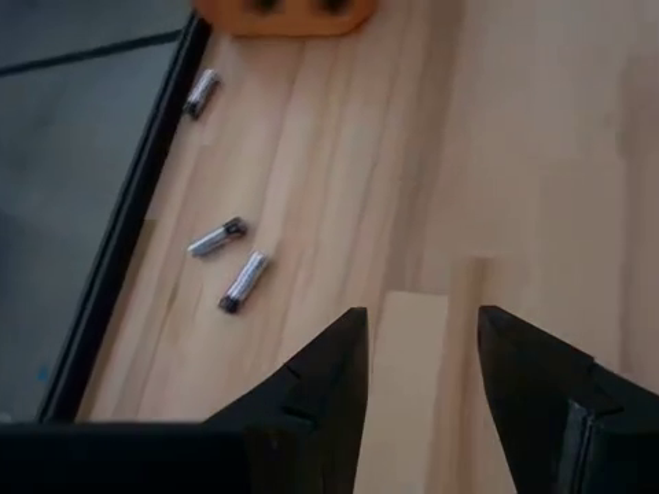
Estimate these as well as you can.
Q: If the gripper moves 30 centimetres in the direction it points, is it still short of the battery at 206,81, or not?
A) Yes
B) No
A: A) Yes
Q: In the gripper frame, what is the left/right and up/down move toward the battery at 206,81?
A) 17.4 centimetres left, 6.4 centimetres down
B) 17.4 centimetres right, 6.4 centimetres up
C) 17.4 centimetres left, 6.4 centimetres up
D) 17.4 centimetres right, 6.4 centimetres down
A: C) 17.4 centimetres left, 6.4 centimetres up
